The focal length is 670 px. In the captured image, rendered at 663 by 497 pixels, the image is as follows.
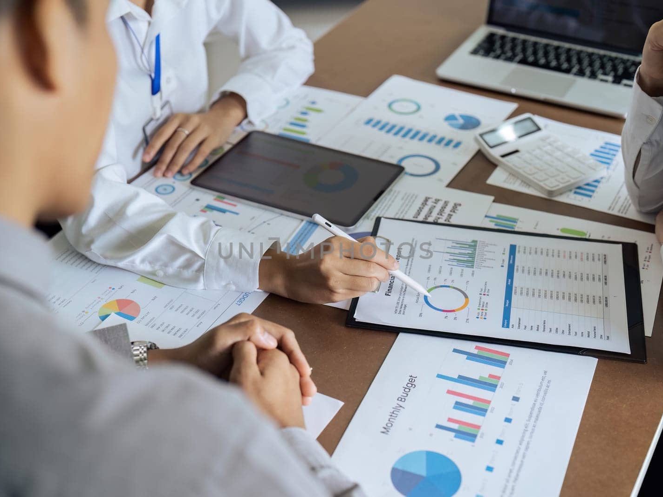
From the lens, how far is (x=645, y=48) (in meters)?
1.16

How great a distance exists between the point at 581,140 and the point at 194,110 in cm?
86

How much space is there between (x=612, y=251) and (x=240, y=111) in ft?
2.54

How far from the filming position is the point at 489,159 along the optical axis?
4.36 feet

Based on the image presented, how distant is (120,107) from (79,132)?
0.84 m

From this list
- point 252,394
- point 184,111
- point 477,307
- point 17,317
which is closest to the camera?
point 17,317

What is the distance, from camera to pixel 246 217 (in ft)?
3.81

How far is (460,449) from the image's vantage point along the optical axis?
30.2 inches

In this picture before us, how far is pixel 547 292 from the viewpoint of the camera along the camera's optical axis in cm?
99

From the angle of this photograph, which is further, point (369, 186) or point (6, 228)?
point (369, 186)

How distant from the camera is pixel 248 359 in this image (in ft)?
2.60

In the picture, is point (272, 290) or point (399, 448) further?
point (272, 290)

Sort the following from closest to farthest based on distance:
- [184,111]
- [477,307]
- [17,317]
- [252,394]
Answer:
[17,317], [252,394], [477,307], [184,111]

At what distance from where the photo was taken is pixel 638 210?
120cm

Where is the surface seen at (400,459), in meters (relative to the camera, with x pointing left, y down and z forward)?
(-0.08, 0.24, 0.76)

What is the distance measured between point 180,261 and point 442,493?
53cm

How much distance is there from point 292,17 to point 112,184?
10.2 ft

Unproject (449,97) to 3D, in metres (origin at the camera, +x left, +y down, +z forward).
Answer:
(-0.27, -0.35, 1.55)

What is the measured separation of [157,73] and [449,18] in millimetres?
942

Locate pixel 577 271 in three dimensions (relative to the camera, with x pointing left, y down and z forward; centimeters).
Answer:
(-37, 4, 103)

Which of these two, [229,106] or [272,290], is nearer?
[272,290]

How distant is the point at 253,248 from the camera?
1.04 m

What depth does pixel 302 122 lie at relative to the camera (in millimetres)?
1442
